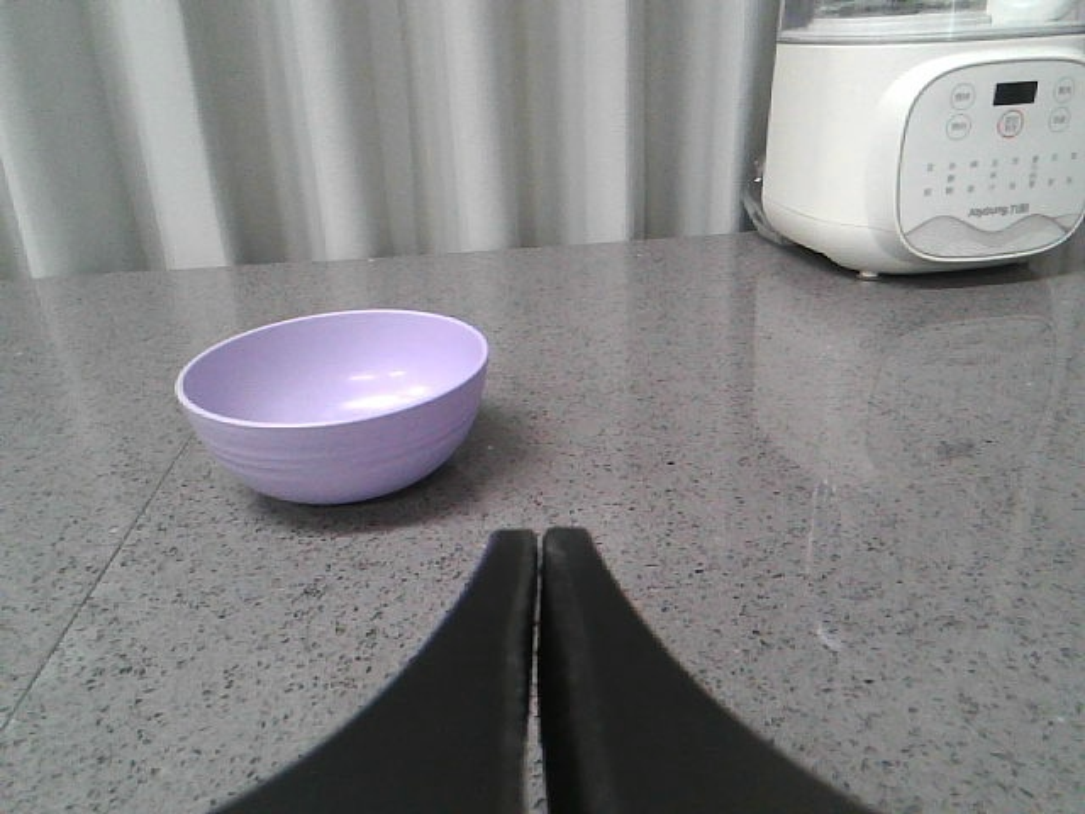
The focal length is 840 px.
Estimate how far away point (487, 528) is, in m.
0.35
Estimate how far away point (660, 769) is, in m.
0.06
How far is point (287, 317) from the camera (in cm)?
61.8
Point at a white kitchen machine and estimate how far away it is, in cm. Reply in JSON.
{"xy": [924, 151], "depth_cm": 56.2}
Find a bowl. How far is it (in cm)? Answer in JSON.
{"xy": [326, 407], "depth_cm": 42.2}
